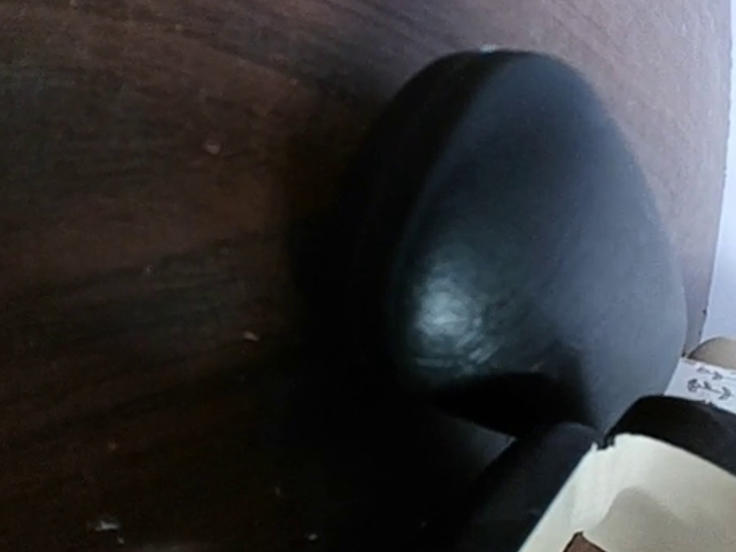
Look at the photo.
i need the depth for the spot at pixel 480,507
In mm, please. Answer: The camera is 77mm from the spot at pixel 480,507.
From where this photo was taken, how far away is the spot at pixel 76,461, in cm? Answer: The camera is 6.2cm from the spot at pixel 76,461.
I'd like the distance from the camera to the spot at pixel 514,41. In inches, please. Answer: 4.8in, roughly.
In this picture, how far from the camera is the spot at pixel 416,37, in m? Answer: The spot at pixel 416,37 sits about 0.096m away.
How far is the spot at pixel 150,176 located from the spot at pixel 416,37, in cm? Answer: Around 5.8cm, point to point.
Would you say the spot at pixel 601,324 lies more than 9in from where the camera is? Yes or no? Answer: No.
